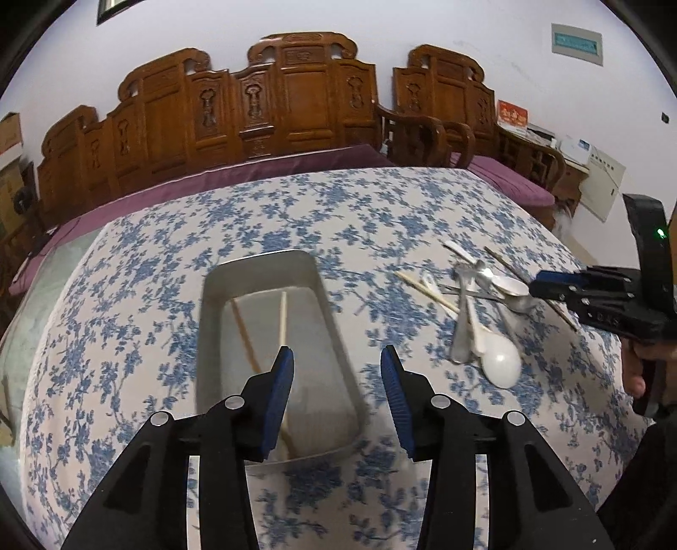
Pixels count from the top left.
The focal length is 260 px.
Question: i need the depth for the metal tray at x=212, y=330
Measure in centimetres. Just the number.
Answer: 23.8

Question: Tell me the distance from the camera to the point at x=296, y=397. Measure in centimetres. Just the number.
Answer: 21.7

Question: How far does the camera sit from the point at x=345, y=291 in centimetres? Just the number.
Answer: 31.3

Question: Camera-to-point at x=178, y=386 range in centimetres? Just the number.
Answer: 21.5

